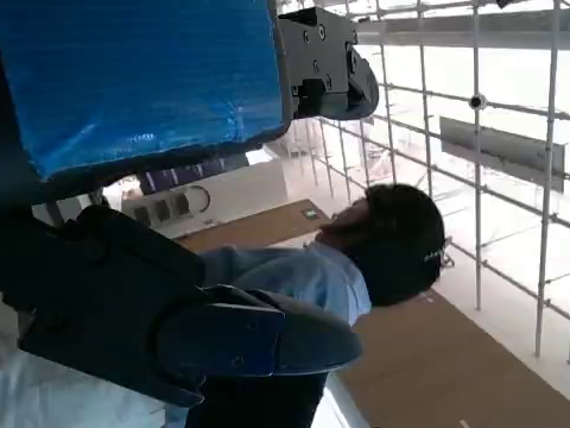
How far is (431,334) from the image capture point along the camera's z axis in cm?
295.0

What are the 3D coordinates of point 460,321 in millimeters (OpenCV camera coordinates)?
(1151, 706, 3022)

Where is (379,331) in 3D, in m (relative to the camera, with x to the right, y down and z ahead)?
(0.623, 0.771, 3.046)

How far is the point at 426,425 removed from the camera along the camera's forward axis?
7.922 ft

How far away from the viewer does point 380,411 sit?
2.53 meters

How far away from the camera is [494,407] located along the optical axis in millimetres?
2447

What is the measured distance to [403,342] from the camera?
2922 mm

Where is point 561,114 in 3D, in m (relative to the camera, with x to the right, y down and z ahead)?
(1.513, -0.544, 2.518)

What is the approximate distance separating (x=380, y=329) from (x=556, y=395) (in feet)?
3.44

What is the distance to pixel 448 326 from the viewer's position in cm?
299.2

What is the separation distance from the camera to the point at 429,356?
9.210 feet

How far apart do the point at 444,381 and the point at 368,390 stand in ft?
1.44

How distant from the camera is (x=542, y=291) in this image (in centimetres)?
291.0

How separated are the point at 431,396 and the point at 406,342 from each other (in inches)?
16.40

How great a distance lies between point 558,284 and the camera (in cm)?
286.6

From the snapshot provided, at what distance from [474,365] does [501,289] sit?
0.78 metres
